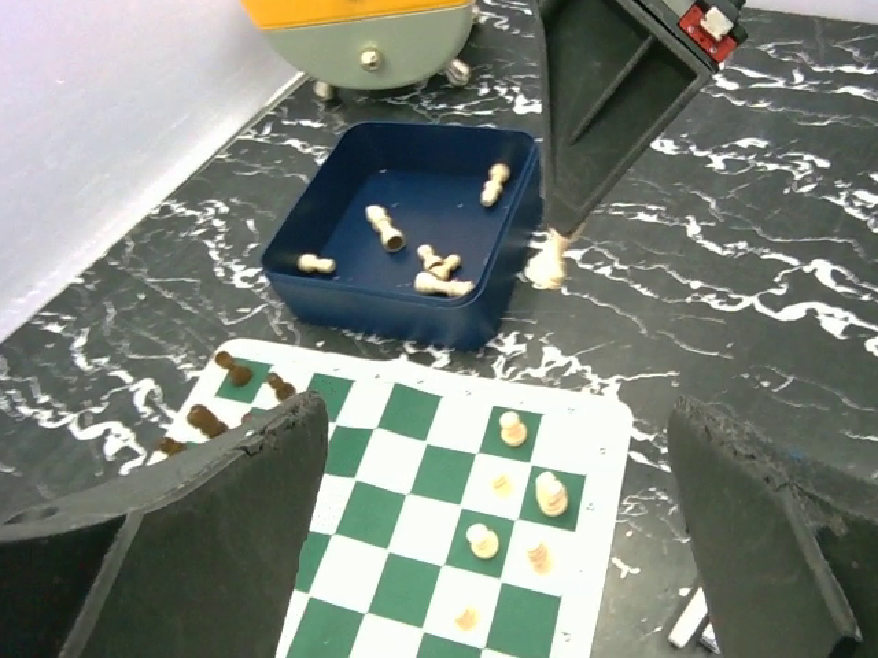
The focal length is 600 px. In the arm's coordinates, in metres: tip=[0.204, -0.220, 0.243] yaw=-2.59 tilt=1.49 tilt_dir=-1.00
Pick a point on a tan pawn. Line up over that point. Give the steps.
Tan pawn: at (513, 431)
Going straight down, the gripper lands at: (559, 598)
Error right in the picture ≈ -0.024 m
Error up in the picture ≈ 0.102 m
Picture right, in the arm's axes = (cos(yaw), sin(yaw)) = (cos(-2.59), sin(-2.59)) = (-0.852, -0.524)
Picture up, in the arm's axes = (-sin(yaw), cos(yaw)) = (0.524, -0.852)
Move = error right × picture right + error up × picture up = -0.024 × (-0.852, -0.524) + 0.102 × (0.524, -0.852) = (0.074, -0.074) m
New position = tip + move = (0.204, -0.220) + (0.074, -0.074) = (0.278, -0.294) m
Length of the move = √(0.074² + (-0.074)²) = 0.105 m
Lined up already (within 0.02 m)? 0.105 ≥ 0.02, so no
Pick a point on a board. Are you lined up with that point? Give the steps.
Board: at (393, 576)
Going straight down, the gripper lands at: (559, 598)
Error right in the picture ≈ -0.100 m
Error up in the picture ≈ 0.015 m
Picture right, in the arm's axes = (cos(yaw), sin(yaw)) = (cos(-2.59), sin(-2.59)) = (-0.852, -0.524)
Picture up, in the arm's axes = (-sin(yaw), cos(yaw)) = (0.524, -0.852)
Move = error right × picture right + error up × picture up = -0.100 × (-0.852, -0.524) + 0.015 × (0.524, -0.852) = (0.093, 0.040) m
New position = tip + move = (0.204, -0.220) + (0.093, 0.040) = (0.297, -0.180) m
Length of the move = √(0.093² + 0.040²) = 0.101 m
Lined up (within 0.02 m)? 0.101 ≥ 0.02, so no
